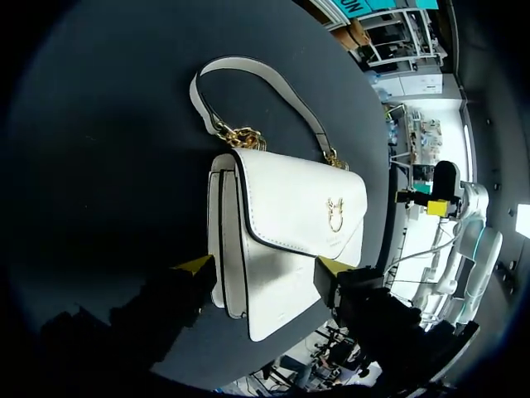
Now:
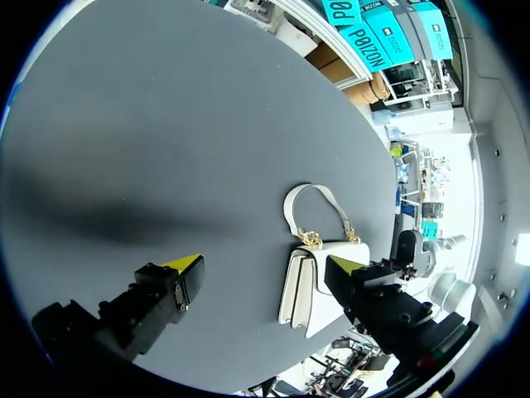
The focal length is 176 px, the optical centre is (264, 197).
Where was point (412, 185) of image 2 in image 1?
[402, 147]
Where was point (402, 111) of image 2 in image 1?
[387, 72]
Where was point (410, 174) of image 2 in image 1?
[399, 135]
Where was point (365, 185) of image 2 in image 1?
[347, 106]
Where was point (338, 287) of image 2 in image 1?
on the gripper
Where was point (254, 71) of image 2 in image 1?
out of view
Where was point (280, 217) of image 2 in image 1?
[184, 104]
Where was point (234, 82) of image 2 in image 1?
out of view
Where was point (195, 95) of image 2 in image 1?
out of view
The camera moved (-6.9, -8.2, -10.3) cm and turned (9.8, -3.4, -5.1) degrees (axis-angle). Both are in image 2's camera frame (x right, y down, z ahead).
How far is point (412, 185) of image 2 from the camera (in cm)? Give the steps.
In image 1: (402, 147)
Lens distortion: too large to triangulate
Depth by eye ≈ 352.5 cm
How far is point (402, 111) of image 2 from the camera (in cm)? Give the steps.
In image 1: (387, 72)
Lens distortion: too large to triangulate
Depth by eye ≈ 269.6 cm
